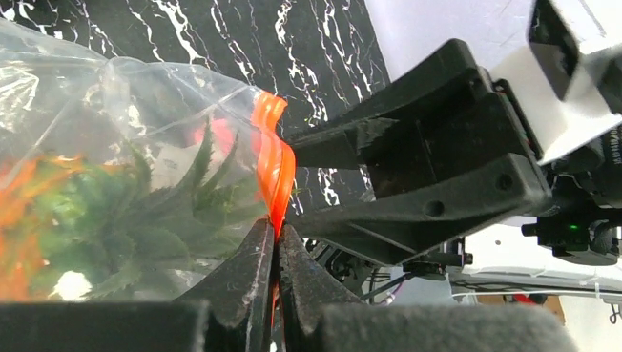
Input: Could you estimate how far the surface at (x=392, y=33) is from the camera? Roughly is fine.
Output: around 74 cm
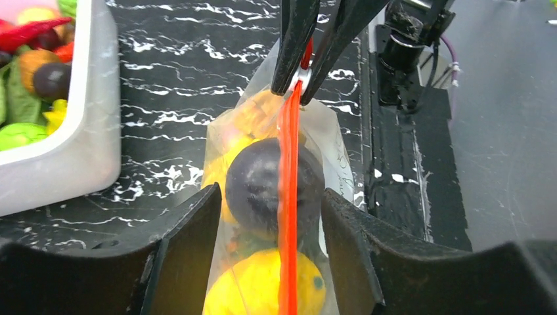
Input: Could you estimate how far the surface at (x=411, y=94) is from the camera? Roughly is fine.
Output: around 47 cm
